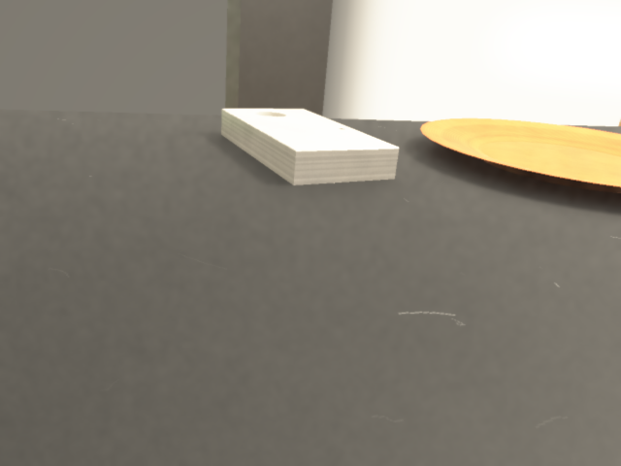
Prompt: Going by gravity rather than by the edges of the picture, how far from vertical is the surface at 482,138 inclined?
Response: 73 deg.

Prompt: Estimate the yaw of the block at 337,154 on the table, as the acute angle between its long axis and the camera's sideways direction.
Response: 64 deg.

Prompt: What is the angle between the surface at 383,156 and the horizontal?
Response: 90 deg.

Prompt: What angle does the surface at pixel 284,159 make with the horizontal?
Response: 90 deg.

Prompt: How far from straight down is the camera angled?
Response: 68 deg.

